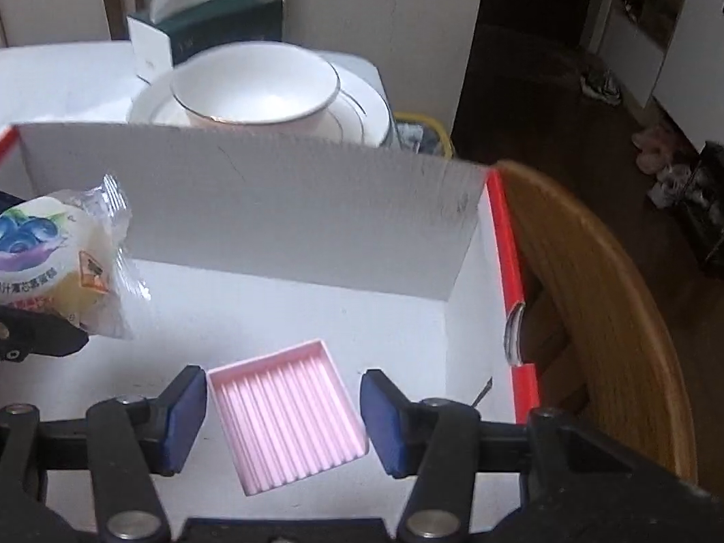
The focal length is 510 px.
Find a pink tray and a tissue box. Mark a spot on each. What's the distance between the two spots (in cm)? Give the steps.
Pink tray: pixel (290, 423), depth ≈ 14.5 cm
Tissue box: pixel (245, 17), depth ≈ 47.9 cm
Gap in the image plane ≈ 30.1 cm
Depth gap = 47.9 − 14.5 = 33.4 cm
Total distance = √(gap in the image plane² + depth gap²) = √(30.1² + 33.4²) = 45.0 cm
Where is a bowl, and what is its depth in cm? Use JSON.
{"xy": [249, 84], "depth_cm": 36.6}
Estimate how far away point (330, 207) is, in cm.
27.9
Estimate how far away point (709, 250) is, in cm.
132.8
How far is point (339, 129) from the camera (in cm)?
36.6
